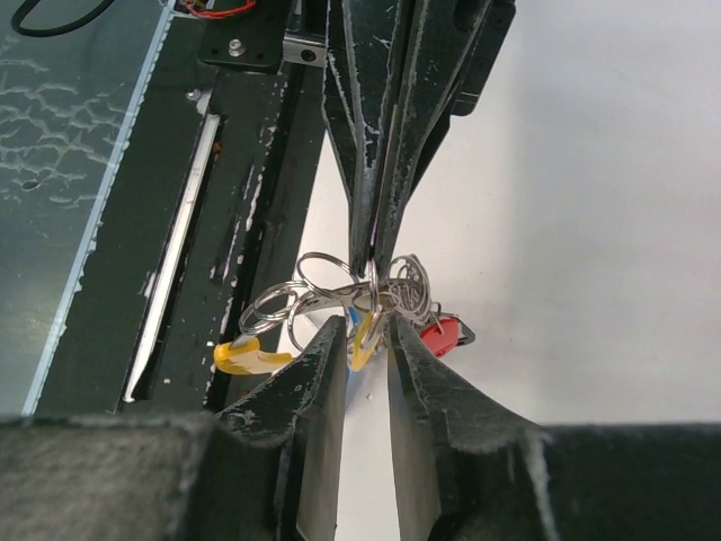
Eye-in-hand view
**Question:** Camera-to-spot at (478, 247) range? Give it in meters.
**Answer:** The spot at (478, 247) sits about 0.355 metres away.

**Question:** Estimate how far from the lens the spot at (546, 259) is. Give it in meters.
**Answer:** Maybe 0.348 metres.

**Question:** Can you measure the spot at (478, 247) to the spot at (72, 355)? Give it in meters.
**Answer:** Somewhere around 0.303 metres.

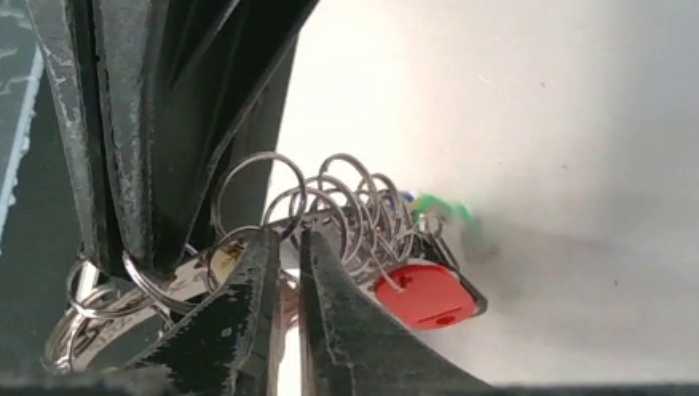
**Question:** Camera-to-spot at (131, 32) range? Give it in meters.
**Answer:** The spot at (131, 32) sits about 0.107 metres away.

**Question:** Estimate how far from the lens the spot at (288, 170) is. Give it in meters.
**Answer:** Maybe 0.338 metres.

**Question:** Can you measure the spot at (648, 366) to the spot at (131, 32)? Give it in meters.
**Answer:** Somewhere around 0.244 metres.

